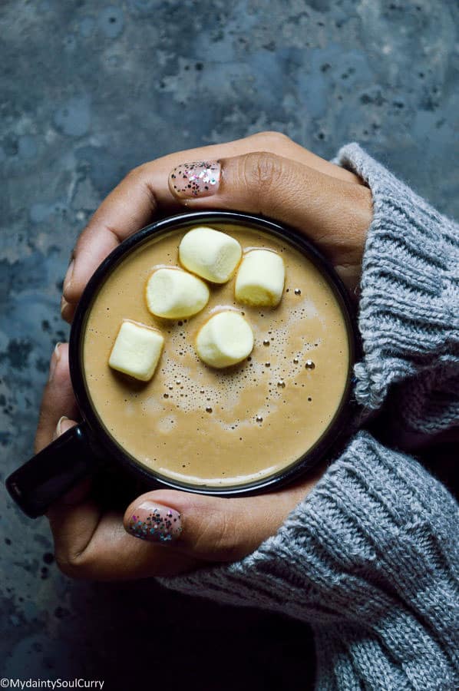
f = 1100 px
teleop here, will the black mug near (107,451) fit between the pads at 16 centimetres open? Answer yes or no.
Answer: Yes
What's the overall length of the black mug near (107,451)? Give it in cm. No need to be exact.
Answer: About 13 centimetres
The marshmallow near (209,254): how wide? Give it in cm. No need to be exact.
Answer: About 2 centimetres
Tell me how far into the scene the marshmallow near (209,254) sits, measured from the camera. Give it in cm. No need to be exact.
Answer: About 37 centimetres
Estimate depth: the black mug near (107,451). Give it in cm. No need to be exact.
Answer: About 37 centimetres
